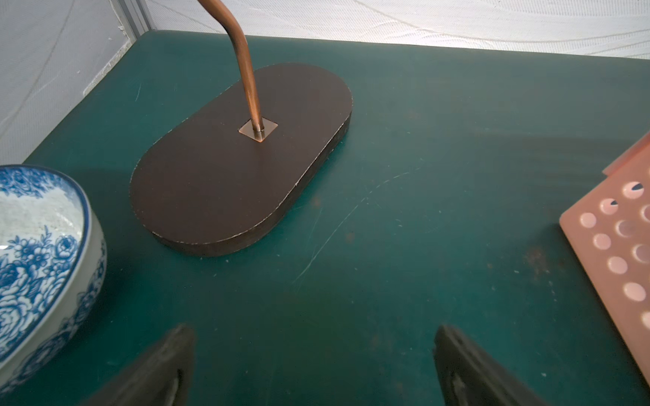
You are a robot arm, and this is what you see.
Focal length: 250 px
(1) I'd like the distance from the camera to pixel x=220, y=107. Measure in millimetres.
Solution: about 225 millimetres
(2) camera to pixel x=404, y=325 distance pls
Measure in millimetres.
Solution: about 150 millimetres
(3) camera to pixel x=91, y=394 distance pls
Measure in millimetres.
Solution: about 123 millimetres
